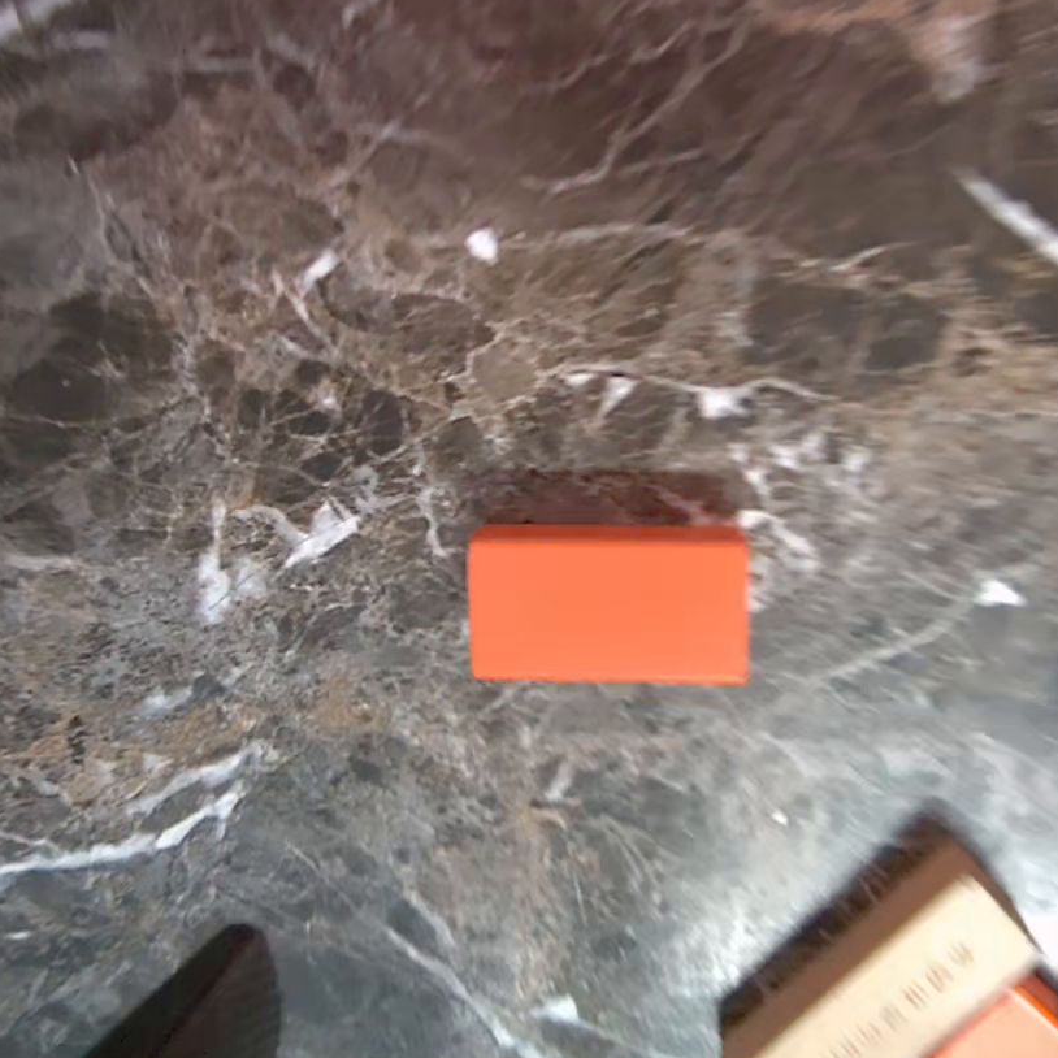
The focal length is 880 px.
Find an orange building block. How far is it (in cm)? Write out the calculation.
Pixel: (592, 602)
Endpoints: (469, 603), (748, 606)
Apparent span = √((748 - 469)² + (606 - 603)²) = 279 px
Physical span ≈ 5.9 cm
Depth = focal length × physical span / apparent span = 880 × 5.9 / 279 = 18.6 cm
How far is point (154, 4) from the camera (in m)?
0.188
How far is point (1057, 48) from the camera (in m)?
0.181
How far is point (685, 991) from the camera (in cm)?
21.4
